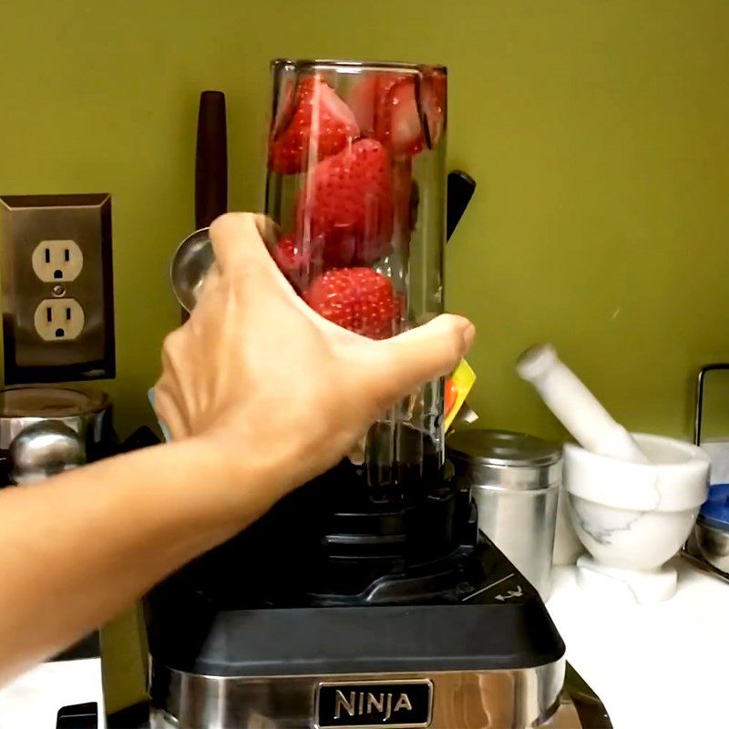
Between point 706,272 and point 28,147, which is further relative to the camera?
point 706,272

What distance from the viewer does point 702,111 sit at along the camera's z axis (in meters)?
0.97

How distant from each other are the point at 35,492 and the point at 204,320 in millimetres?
135

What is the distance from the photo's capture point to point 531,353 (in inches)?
35.4

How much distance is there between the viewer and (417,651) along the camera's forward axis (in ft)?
1.79

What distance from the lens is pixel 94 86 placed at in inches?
32.3

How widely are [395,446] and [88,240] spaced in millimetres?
357

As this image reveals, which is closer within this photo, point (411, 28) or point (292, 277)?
point (292, 277)

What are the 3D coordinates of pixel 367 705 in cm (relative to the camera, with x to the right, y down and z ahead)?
(0, 18, 54)

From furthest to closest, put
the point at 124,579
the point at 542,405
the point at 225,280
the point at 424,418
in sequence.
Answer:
the point at 542,405 → the point at 424,418 → the point at 225,280 → the point at 124,579

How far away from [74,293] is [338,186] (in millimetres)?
358

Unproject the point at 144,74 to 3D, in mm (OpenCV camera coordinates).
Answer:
(-179, -236, 828)

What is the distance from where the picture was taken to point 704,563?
3.14ft

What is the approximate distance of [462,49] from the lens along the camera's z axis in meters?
0.90

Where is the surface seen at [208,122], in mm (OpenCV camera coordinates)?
(-125, -194, 818)

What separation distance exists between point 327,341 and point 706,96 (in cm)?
63

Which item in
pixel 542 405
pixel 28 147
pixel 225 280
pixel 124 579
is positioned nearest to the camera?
pixel 124 579

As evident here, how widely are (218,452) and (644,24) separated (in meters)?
0.67

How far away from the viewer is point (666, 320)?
1.00 m

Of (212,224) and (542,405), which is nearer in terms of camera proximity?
(212,224)

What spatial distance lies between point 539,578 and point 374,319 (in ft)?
1.29

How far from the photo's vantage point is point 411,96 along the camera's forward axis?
60cm

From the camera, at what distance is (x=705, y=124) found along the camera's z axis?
0.97 metres
